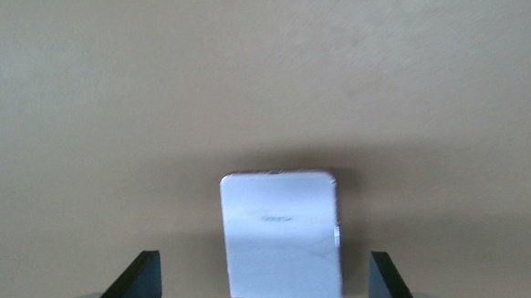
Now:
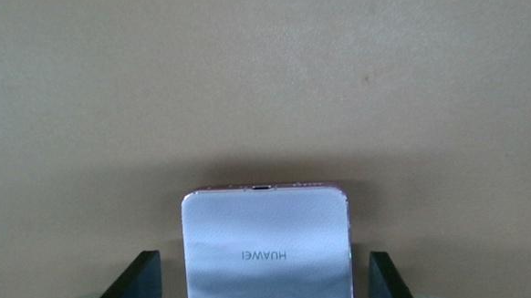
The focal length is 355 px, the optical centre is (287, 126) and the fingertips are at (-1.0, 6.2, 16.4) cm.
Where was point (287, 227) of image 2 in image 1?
[292, 200]
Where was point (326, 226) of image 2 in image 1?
[319, 199]
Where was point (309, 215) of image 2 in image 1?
[307, 192]
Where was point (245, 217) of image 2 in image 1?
[263, 193]
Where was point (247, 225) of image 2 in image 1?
[265, 198]
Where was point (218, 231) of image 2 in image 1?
[245, 202]
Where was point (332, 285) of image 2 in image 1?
[324, 240]
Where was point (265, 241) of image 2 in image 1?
[277, 209]
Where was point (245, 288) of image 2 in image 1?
[264, 241]
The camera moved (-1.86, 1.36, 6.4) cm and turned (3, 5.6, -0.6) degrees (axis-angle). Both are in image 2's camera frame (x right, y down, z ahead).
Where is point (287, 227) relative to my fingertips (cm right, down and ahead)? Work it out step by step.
Match in image 1: (292, 200)
Lens distortion: small
With the camera's turn undone = (292, 200) rotated by (-3, -5.6, 0.6) degrees = (256, 220)
Disparity in x = 256 - 287 = -31 px
Pixels from centre = 256 - 287 = -31 px
Depth = (focal length * move right - pixels from centre * move ahead) / disparity = (355 * (-1.86) - (-31) * 6.4) / (-31) = (-660.3 - (-198.4)) / (-31) = -461.9 / (-31) = 14.9 cm
Right of the camera = (x - centre x) * depth / focal length = (287 - 287) * 14.9 / 355 = 0.0 cm
Down from the camera = (y - centre y) * depth / focal length = (227 - 126) * 14.9 / 355 = 4.2 cm
Offset = (right, down, depth) - fingertips = (0.0, 4.2, 14.9) - (-1.0, 6.2, 16.4) = (1.0, -2.0, -1.5) cm
Between the fingers? no
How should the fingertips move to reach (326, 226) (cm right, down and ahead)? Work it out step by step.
Match in image 1: (319, 199)
Lens distortion: small
With the camera's turn undone = (319, 199) rotated by (-3, -5.6, 0.6) degrees = (284, 218)
Disparity in x = 284 - 326 = -42 px
Pixels from centre = 284 - 287 = -3 px
Depth = (focal length * move right - pixels from centre * move ahead) / disparity = (355 * (-1.86) - (-3) * 6.4) / (-42) = (-660.3 - (-19.2)) / (-42) = -641.1 / (-42) = 15.3 cm
Right of the camera = (x - centre x) * depth / focal length = (326 - 287) * 15.3 / 355 = 1.7 cm
Down from the camera = (y - centre y) * depth / focal length = (226 - 126) * 15.3 / 355 = 4.3 cm
Offset = (right, down, depth) - fingertips = (1.7, 4.3, 15.3) - (-1.0, 6.2, 16.4) = (2.7, -1.9, -1.1) cm
Between the fingers? no
